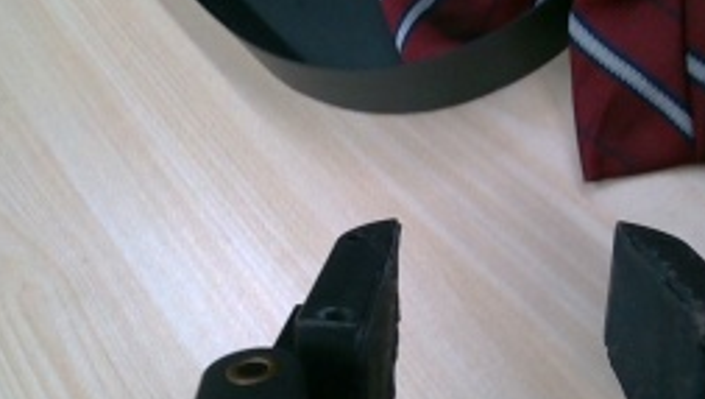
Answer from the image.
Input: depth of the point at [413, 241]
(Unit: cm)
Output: Roughly 18.2 cm.
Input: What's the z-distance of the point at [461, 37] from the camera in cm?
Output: Around 17.4 cm.
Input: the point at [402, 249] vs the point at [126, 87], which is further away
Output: the point at [126, 87]
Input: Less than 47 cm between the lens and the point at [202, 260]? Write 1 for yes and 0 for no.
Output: 1
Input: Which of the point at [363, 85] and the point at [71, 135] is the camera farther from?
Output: The point at [71, 135], I'd say.
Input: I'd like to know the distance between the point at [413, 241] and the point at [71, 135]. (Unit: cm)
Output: Roughly 14.0 cm in a straight line.
